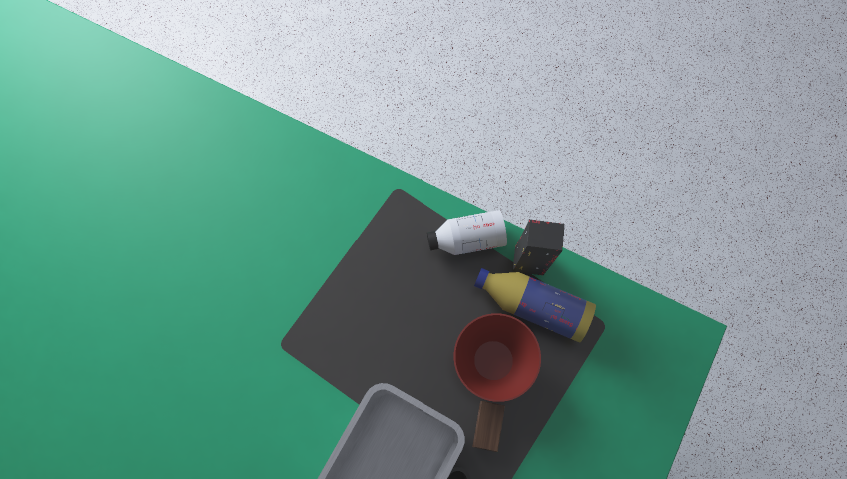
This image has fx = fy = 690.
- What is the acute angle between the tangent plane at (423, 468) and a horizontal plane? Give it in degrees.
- 0 degrees
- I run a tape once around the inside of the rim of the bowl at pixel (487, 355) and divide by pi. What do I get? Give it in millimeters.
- 120 millimeters
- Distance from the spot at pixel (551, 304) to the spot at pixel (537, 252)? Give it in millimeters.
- 98 millimeters
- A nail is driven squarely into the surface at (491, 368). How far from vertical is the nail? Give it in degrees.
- 0 degrees
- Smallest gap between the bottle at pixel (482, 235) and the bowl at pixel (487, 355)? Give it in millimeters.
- 109 millimeters
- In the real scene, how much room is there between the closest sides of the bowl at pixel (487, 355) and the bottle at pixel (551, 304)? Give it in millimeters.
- 21 millimeters
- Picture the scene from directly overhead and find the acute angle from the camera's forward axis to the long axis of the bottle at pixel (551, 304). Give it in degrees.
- 66 degrees
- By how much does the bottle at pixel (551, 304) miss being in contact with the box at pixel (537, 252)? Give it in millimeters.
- 8 millimeters
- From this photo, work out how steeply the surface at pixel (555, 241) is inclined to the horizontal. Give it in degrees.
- 0 degrees
